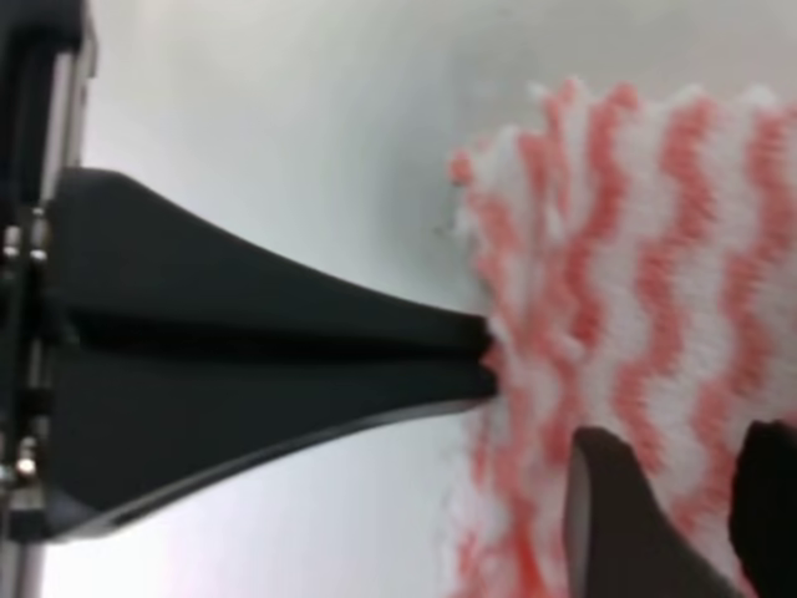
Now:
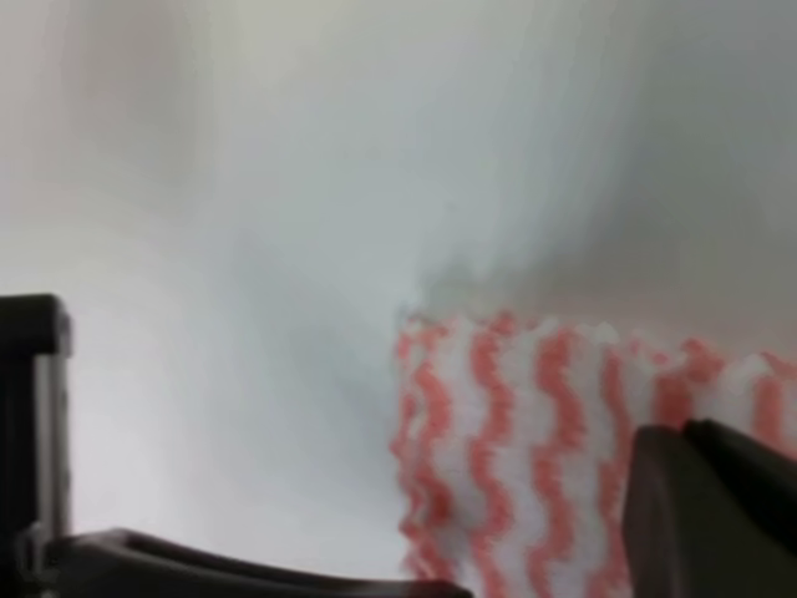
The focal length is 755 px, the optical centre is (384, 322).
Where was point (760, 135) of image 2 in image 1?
out of view
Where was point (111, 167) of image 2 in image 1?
out of view
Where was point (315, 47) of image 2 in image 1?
out of view
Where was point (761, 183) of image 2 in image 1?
out of view
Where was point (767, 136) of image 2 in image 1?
out of view
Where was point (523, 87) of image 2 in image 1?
out of view
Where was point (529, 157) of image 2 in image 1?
out of view
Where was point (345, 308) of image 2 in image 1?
[365, 117]
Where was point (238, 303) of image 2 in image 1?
[222, 117]
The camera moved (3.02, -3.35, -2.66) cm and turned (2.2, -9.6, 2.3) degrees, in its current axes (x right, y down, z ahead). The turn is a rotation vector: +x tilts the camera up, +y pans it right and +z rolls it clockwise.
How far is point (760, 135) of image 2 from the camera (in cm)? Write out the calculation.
Match in image 1: out of view, so can't triangulate
Depth: about 13.0 cm
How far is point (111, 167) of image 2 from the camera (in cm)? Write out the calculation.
Match in image 1: out of view, so can't triangulate
Depth: about 22.2 cm
